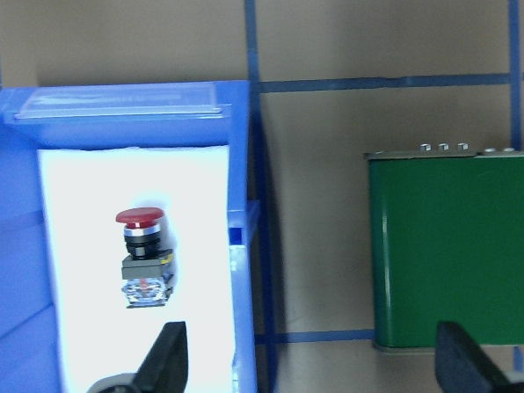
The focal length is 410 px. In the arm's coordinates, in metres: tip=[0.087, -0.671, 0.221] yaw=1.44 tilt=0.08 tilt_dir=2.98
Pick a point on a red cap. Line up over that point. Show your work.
Red cap: pixel (141, 217)
Where the gripper would land: (298, 236)
Offset right in the picture ≈ -0.124 m
Offset up in the picture ≈ 0.027 m
Picture right, in the arm's axes = (cos(yaw), sin(yaw)) = (cos(1.44), sin(1.44)) = (0.130, 0.991)
Picture up, in the arm's axes = (-sin(yaw), cos(yaw)) = (-0.991, 0.130)
Move = offset right × picture right + offset up × picture up = -0.124 × (0.130, 0.991) + 0.027 × (-0.991, 0.130) = (-0.043, -0.119) m
Target = tip + move = (0.087, -0.671) + (-0.043, -0.119) = (0.044, -0.790) m
Distance to move = √((-0.043)² + (-0.119)²) = 0.127 m
Lined up before the move (within 0.02 m)? 0.127 ≥ 0.02, so no
